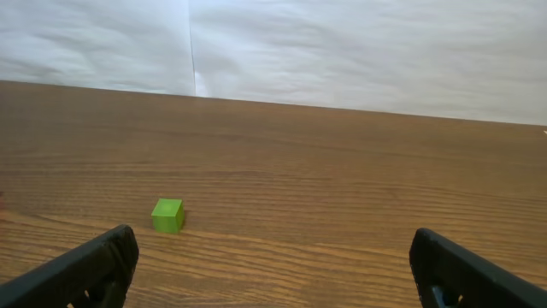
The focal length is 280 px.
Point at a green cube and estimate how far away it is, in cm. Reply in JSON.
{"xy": [167, 215], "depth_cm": 30.4}
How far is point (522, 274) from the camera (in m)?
0.293
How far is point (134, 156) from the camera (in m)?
0.436
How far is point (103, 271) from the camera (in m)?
0.080
